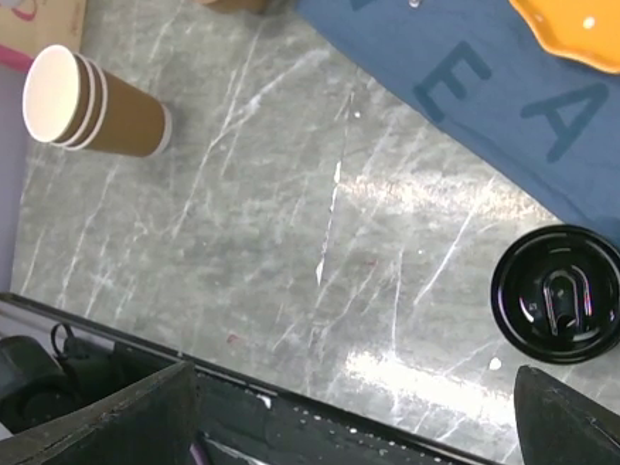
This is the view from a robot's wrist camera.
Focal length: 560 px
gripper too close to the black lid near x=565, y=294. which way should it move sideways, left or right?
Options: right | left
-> left
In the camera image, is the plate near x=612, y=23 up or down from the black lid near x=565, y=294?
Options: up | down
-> up
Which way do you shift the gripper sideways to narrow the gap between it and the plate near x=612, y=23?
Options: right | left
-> right
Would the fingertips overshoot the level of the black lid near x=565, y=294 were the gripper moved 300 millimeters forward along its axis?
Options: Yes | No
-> Yes
